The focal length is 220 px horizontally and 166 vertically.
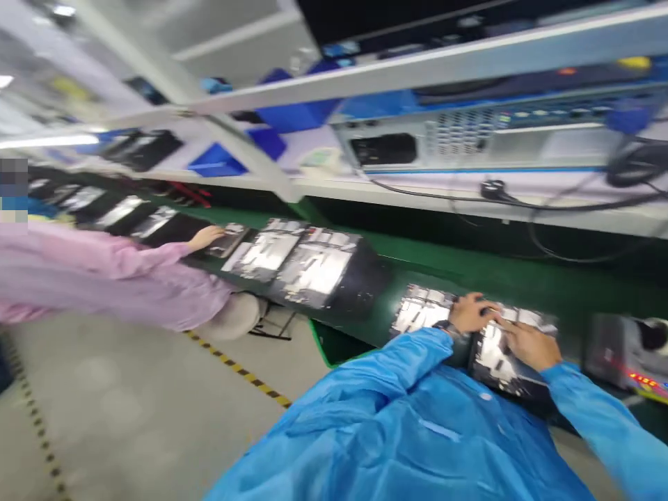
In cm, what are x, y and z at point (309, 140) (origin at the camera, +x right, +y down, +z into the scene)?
(-6.8, -43.3, 67.4)

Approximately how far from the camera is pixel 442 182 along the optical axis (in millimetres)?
361

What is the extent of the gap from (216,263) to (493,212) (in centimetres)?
124.5

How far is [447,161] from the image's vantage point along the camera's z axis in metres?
0.372

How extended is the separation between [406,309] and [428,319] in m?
0.076

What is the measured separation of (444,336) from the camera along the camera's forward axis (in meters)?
0.435

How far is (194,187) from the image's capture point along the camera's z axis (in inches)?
41.86

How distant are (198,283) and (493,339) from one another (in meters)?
1.216

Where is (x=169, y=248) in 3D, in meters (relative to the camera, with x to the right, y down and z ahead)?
(-0.610, -0.006, 0.924)

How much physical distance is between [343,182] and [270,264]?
1.037 ft

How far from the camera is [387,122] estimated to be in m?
0.353

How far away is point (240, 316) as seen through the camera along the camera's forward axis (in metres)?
1.306

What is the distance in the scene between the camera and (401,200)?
0.419 metres

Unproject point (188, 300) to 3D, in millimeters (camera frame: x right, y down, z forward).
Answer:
(-664, 308, 1117)

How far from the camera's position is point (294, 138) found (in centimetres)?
68.8

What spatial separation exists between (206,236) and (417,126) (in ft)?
3.008

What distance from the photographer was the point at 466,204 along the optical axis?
1.140ft
